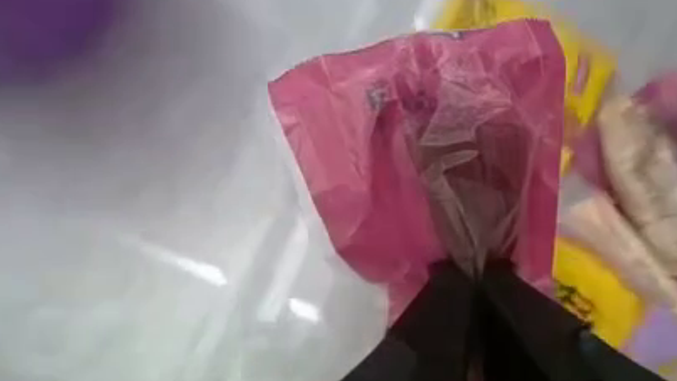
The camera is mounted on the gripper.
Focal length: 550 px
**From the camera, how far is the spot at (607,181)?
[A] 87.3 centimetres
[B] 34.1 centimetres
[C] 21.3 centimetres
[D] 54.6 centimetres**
C

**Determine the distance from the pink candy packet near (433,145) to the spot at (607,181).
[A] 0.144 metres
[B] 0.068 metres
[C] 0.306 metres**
A

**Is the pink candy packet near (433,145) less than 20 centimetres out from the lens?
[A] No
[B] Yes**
B

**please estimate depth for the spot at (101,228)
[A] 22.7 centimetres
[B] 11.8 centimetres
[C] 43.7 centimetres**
A

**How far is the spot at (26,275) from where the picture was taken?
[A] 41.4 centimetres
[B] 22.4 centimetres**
B

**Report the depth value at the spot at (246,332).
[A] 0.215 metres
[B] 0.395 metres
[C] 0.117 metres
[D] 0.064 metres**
A

